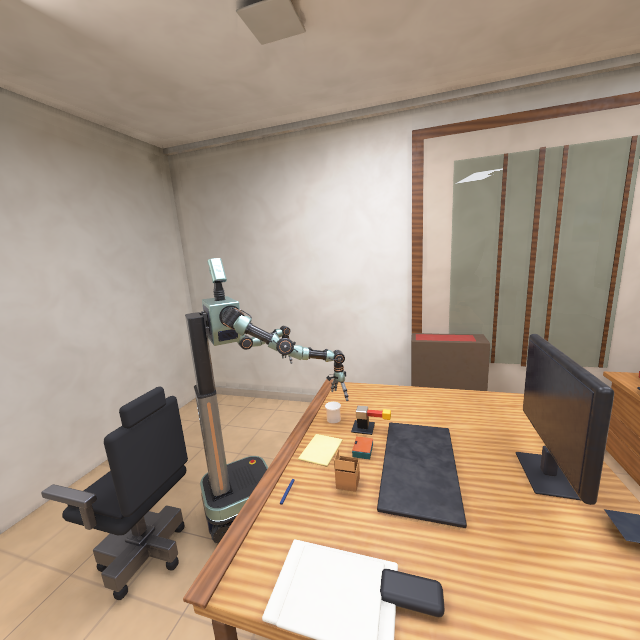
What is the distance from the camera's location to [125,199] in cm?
301.2

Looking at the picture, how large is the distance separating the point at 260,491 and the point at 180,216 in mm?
3373

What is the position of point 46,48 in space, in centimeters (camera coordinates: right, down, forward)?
(-157.7, -156.5, 176.1)

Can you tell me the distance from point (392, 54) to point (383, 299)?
1943mm

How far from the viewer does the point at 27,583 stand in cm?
176.7

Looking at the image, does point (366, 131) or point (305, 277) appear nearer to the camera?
point (366, 131)

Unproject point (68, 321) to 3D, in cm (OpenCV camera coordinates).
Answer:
(-207.5, 1.2, 252.0)

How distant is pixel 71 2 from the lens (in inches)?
57.70

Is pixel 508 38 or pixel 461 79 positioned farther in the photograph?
pixel 461 79

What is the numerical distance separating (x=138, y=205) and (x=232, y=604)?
3430mm

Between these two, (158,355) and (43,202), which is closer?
(43,202)

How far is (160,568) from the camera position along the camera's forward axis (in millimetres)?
1803

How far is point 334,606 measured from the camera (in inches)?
33.80

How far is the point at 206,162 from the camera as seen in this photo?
11.164ft

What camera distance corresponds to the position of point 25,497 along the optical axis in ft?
7.369

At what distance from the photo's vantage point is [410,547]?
1.042m

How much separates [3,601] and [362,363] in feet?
9.878

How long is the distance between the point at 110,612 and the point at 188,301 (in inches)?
115.12

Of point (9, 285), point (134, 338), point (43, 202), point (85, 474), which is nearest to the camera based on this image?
point (9, 285)

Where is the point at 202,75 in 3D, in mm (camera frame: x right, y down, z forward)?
(-816, -1698, 2121)

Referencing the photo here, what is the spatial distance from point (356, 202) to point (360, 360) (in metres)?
1.669

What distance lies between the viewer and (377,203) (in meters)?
2.989

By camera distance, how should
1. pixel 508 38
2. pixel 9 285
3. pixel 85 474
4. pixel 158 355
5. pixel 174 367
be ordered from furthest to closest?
pixel 174 367
pixel 158 355
pixel 85 474
pixel 9 285
pixel 508 38
